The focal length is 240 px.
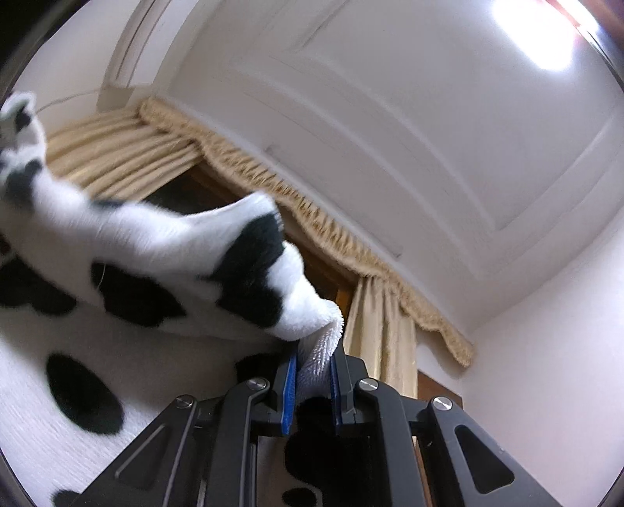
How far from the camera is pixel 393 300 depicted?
1278 millimetres

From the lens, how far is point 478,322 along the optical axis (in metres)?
1.89

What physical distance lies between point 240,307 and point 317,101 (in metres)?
1.42

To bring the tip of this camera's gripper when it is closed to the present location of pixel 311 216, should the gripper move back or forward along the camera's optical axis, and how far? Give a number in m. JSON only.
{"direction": "forward", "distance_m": 1.184}

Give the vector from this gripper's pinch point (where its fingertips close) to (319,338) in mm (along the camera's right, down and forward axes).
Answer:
(1, -10, -38)

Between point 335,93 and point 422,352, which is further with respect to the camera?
point 422,352

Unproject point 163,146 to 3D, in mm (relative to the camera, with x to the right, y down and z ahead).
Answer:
(-769, -631, 907)

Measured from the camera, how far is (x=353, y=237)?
4.589 feet

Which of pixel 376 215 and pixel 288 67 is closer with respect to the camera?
pixel 288 67

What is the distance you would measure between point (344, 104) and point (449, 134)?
24.93 inches

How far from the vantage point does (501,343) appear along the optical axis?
1497mm

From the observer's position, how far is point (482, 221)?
133.7 cm

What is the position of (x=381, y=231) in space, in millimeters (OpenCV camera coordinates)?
(456, -272, 1577)

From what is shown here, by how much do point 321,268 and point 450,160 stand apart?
3.418 feet

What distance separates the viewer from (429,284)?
5.774 ft

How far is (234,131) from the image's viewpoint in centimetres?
128.7

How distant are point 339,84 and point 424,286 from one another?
1.53 meters

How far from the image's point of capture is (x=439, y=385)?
131.2 centimetres

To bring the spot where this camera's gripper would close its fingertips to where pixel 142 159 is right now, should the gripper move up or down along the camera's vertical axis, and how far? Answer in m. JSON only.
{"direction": "up", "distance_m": 0.551}

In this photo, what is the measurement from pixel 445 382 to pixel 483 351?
0.59 m

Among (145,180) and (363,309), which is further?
(363,309)

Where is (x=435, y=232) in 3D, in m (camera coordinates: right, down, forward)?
(0.830, -0.268, 1.482)

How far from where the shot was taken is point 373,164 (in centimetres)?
129.8

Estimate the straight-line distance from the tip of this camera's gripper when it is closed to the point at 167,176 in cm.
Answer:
119.4

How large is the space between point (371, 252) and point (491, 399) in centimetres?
146.5
